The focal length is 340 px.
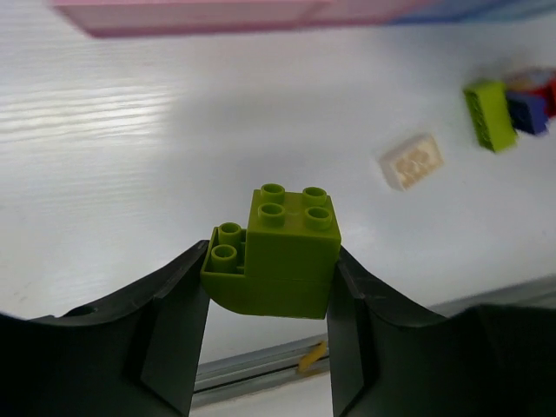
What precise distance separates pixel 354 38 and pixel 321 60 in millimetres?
34

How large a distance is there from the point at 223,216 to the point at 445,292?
26.3cm

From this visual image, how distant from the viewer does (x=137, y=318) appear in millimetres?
77

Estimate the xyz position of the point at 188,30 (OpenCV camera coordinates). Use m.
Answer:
(-0.065, -0.131, 0.245)

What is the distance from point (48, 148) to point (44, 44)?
69mm

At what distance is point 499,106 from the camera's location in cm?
29.5

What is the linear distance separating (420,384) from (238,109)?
0.813 feet

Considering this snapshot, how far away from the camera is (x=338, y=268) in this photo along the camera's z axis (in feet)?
0.365

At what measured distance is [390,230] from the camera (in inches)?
13.27

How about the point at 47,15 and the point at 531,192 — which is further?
the point at 531,192

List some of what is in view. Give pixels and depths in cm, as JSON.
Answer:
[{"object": "green brick", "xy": [292, 239], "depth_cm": 11.3}]

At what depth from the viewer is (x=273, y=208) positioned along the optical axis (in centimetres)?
12.2

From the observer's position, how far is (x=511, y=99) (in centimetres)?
28.6

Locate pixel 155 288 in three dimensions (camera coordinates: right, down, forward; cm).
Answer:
(-3.3, 2.1, 9.2)

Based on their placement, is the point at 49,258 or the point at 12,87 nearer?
the point at 12,87

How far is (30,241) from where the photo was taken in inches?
9.97

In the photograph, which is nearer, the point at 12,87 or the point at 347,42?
the point at 12,87

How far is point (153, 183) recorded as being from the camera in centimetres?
26.6
